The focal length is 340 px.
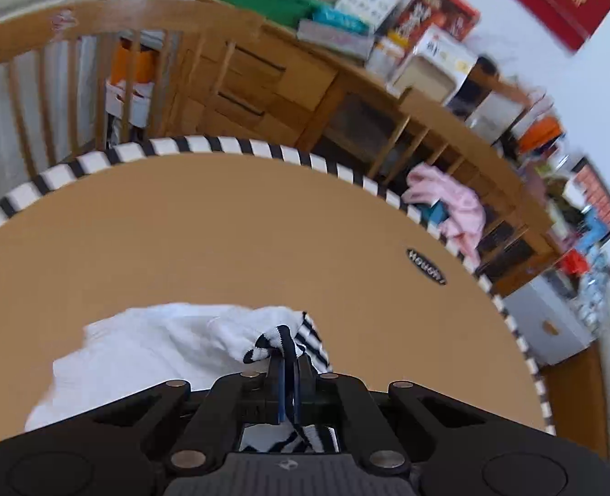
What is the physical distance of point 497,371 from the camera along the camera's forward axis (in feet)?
1.471

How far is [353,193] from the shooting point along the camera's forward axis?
1.722ft

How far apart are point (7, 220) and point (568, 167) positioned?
1457 mm

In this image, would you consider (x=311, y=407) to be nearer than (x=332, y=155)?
Yes

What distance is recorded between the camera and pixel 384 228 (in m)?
0.506

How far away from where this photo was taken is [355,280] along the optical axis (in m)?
0.414

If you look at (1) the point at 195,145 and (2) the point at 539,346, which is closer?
(1) the point at 195,145

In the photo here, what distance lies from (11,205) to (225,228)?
252mm

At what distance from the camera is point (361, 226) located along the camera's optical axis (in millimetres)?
484

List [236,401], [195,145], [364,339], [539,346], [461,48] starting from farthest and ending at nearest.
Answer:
[539,346], [461,48], [195,145], [364,339], [236,401]

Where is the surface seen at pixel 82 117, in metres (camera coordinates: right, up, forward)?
(-0.768, 0.473, 0.937)

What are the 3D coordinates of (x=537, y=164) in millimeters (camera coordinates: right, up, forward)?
(692, 260, 820)

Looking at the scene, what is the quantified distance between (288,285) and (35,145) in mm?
1030

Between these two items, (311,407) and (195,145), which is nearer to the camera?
(311,407)

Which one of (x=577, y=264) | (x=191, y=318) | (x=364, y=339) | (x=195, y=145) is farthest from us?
(x=577, y=264)

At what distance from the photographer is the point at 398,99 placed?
0.648 meters

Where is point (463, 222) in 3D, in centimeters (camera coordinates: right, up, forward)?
(35.4, 6.1, 70.3)

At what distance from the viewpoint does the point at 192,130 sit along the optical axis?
3.032ft

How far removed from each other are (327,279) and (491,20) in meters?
0.954

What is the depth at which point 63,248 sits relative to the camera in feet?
0.880

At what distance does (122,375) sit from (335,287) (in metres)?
0.252

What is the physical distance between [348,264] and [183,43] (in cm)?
76.5

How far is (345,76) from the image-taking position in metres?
0.724
